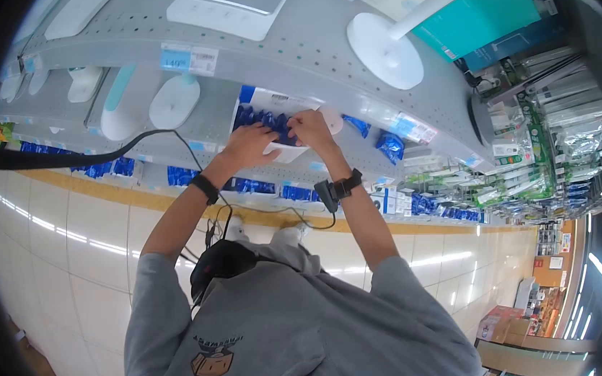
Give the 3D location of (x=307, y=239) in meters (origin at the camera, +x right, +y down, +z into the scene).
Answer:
(0.055, 0.462, 1.947)

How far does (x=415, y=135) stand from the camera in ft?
1.161

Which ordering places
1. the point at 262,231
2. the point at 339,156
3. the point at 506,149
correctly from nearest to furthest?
1. the point at 339,156
2. the point at 506,149
3. the point at 262,231

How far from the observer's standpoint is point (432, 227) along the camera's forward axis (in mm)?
1949

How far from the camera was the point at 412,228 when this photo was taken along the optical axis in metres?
1.835

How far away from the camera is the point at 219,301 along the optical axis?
1.087 ft

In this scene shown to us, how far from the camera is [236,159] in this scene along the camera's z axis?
1.419 ft

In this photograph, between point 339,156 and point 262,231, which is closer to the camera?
point 339,156

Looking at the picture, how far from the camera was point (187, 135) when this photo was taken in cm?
57.1

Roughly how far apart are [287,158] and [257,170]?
384 millimetres

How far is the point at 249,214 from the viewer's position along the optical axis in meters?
1.482

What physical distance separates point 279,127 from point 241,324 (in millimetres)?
465

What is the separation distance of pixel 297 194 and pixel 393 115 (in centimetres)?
94.4

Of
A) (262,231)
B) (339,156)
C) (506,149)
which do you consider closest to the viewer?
(339,156)

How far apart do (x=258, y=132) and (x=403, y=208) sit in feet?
4.860

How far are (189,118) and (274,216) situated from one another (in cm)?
105.1

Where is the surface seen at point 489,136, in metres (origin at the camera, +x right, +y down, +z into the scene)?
(0.519, -0.144, 0.440)

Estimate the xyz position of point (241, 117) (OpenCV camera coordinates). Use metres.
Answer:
(-0.154, -0.179, 0.536)

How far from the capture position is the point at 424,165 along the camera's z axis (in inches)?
33.10

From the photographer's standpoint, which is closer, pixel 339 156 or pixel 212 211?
pixel 339 156

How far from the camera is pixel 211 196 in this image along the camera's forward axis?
389 mm

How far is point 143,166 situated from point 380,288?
1270mm
